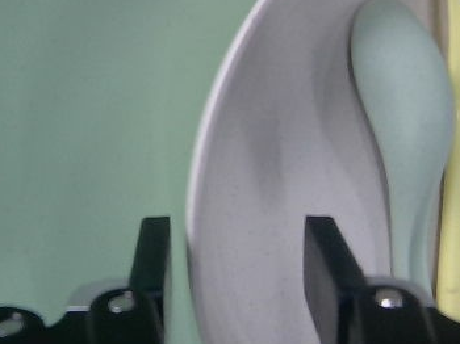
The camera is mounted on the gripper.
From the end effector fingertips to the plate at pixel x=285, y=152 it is 4.5 centimeters.
